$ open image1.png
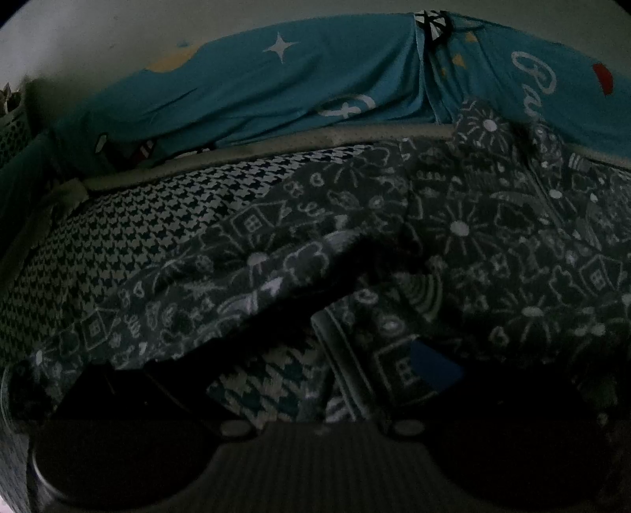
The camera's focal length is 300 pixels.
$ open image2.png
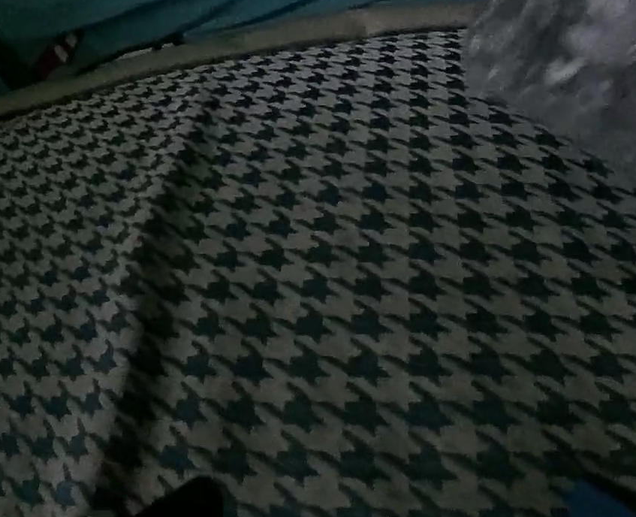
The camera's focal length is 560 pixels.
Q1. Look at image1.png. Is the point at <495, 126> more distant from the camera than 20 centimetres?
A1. yes

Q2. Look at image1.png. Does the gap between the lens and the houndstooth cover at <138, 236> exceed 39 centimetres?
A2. no

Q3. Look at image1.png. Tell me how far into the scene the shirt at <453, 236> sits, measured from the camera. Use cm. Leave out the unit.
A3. 21.0

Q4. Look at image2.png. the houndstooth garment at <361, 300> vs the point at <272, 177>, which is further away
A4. point at <272, 177>

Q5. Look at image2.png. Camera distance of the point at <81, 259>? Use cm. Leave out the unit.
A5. 31.6

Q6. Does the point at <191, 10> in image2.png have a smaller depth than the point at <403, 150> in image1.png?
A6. no

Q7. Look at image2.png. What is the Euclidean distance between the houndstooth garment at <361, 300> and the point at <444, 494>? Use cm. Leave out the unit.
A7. 9.8

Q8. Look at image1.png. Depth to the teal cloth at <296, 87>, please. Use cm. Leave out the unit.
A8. 33.9

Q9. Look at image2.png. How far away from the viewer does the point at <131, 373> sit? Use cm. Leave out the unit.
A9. 23.8

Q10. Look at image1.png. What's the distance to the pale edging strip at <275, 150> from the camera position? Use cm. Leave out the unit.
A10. 36.6

